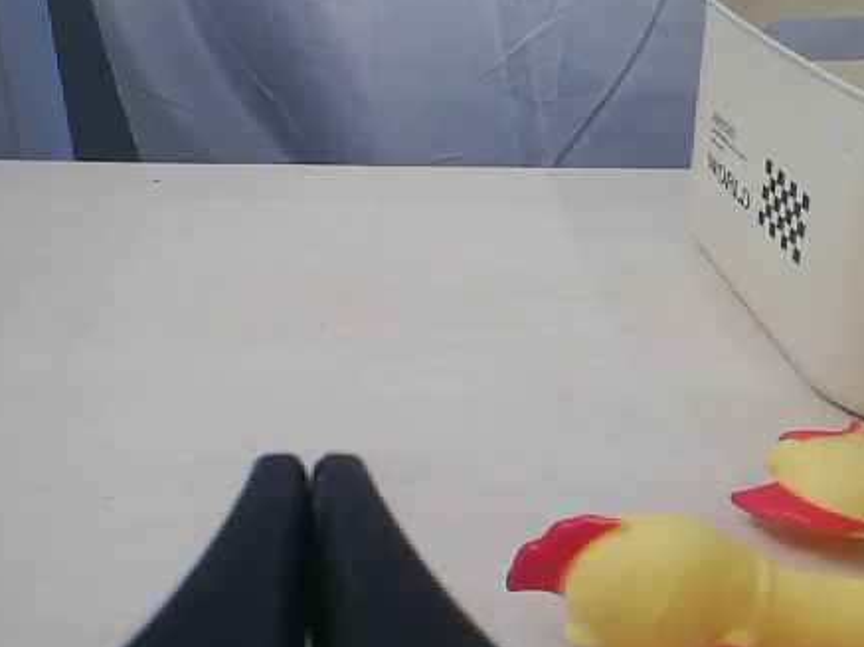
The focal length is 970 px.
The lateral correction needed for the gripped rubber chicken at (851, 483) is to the right.
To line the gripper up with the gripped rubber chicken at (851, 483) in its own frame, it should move 19.3 cm right and 12.4 cm down.
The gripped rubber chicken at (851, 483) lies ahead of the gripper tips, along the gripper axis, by 19.8 cm.
